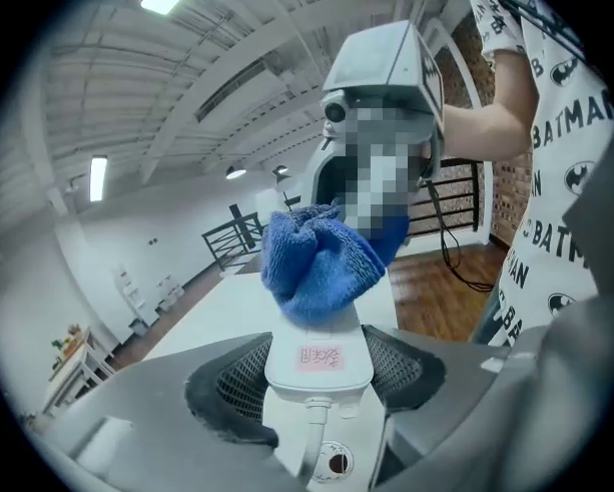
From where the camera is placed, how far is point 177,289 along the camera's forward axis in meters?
2.796

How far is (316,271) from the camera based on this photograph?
0.096 meters

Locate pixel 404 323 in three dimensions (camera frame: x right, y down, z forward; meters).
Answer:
(0.705, 0.564, 0.911)

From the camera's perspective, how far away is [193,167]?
3.425 m

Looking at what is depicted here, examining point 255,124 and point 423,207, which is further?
point 255,124

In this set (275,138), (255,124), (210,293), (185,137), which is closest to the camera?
(210,293)

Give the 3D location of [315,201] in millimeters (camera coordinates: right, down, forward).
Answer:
(8, -42, 140)

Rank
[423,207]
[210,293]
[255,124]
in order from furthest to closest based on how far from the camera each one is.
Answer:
[255,124], [423,207], [210,293]

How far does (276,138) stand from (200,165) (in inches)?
96.94

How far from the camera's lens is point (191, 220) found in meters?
3.411

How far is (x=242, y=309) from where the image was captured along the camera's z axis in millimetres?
475

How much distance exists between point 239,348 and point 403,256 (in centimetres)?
193.0

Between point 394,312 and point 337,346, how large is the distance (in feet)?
0.868

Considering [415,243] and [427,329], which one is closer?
[427,329]

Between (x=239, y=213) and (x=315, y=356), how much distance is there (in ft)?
12.760

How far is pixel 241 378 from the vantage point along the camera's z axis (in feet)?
0.199

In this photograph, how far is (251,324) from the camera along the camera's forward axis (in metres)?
0.395

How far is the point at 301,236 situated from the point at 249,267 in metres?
0.799

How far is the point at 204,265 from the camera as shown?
365.7 cm

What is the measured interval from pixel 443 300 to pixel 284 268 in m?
1.406

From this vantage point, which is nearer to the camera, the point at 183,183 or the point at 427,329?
the point at 427,329

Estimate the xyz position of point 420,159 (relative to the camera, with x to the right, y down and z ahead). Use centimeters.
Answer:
(8.7, -6.7, 9.1)

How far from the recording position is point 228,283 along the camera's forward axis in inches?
27.93
